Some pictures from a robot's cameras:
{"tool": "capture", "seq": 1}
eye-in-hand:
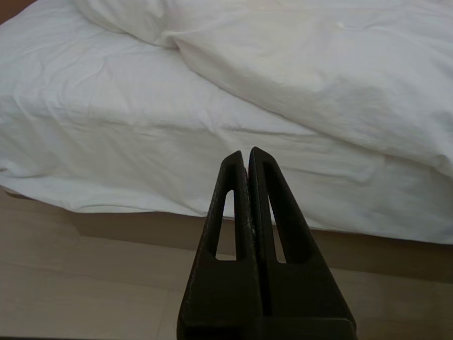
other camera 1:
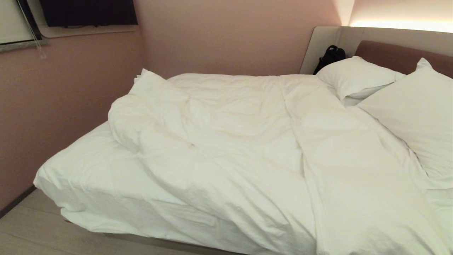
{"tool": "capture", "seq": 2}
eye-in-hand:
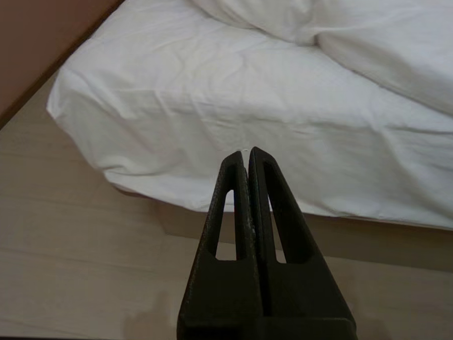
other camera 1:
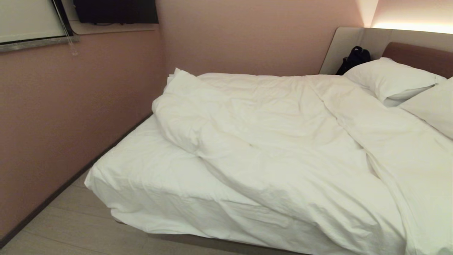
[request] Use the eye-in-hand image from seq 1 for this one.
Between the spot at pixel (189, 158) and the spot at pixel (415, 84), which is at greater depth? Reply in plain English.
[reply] When the spot at pixel (189, 158) and the spot at pixel (415, 84) are compared by camera distance, the farther is the spot at pixel (189, 158).
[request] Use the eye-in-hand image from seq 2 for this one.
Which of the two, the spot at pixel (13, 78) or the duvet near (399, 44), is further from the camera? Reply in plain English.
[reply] In terms of distance to the camera, between the spot at pixel (13, 78) and the duvet near (399, 44) the larger belongs to the spot at pixel (13, 78).
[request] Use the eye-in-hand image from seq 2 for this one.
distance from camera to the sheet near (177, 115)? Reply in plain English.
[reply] Seen from the camera, the sheet near (177, 115) lies at a depth of 62.8 centimeters.
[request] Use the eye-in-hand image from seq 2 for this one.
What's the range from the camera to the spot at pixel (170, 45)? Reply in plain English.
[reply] The spot at pixel (170, 45) appears at a camera distance of 68.0 centimeters.
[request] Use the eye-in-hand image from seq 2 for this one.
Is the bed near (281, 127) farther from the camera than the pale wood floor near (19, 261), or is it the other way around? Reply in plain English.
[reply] Out of the bed near (281, 127) and the pale wood floor near (19, 261), the one further from the camera is the pale wood floor.
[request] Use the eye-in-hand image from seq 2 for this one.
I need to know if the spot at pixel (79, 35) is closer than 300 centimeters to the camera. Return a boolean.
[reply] true
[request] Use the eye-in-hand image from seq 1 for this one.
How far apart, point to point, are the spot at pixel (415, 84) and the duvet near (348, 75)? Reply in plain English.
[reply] The distance from the spot at pixel (415, 84) to the duvet near (348, 75) is 9.4 centimeters.
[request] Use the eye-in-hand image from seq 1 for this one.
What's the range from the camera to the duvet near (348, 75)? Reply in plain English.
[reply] From where the picture was taken, the duvet near (348, 75) is about 50.1 centimeters away.
